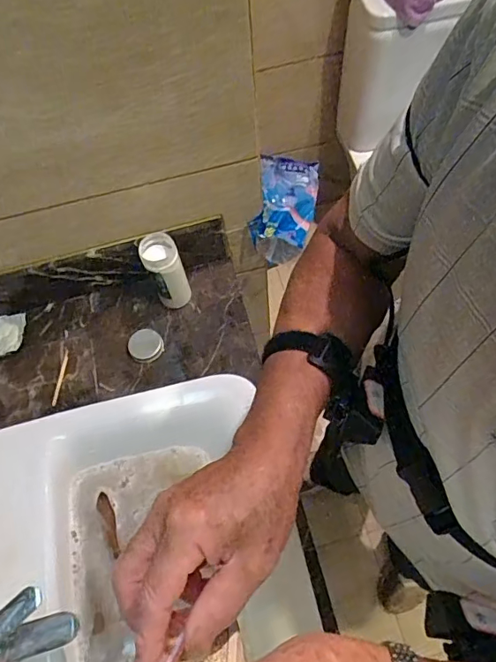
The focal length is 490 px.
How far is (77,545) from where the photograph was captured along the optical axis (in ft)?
2.194

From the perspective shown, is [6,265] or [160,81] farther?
[6,265]

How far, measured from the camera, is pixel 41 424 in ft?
2.295

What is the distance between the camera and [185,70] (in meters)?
0.597

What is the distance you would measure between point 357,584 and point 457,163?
123.4cm

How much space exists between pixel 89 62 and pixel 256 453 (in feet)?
1.598

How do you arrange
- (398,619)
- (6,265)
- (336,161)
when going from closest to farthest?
(6,265), (398,619), (336,161)

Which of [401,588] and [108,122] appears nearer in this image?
[108,122]

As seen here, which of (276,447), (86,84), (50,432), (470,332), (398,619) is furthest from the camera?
(398,619)

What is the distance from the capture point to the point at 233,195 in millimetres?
807

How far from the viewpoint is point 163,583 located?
0.284m

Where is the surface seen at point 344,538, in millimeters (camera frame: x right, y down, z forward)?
(254, 546, 1294)

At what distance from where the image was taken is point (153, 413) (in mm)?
716

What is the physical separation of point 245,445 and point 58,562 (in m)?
0.461

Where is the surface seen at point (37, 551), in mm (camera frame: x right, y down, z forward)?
(-282, 295, 659)

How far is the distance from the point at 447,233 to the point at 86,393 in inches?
26.66

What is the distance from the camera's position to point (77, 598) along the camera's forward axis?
2.090 feet

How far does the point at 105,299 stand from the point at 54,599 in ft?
1.587

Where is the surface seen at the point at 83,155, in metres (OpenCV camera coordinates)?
(-0.224, -0.238, 0.669)

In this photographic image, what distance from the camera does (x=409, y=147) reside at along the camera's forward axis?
1.085 feet

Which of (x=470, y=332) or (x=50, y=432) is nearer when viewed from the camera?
(x=470, y=332)

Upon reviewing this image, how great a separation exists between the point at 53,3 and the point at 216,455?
0.573 metres

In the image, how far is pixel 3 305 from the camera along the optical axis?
87.9 centimetres
